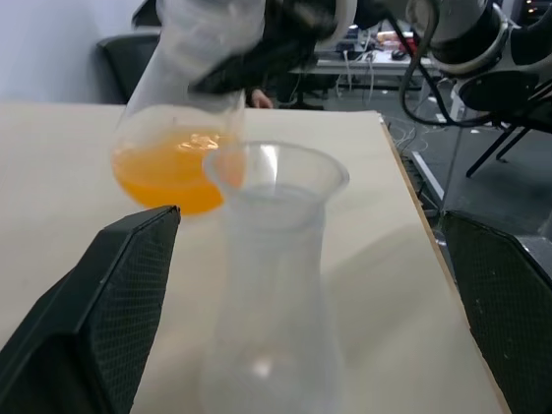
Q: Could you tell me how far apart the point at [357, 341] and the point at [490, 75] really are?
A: approx 10.4 inches
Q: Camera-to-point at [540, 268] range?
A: I'd say 2.6 inches.
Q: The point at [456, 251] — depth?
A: It's 3.7 inches away.
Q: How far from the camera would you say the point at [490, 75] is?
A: It's roughly 13.2 inches from the lens.
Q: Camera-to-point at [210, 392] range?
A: Approximately 8.1 inches.
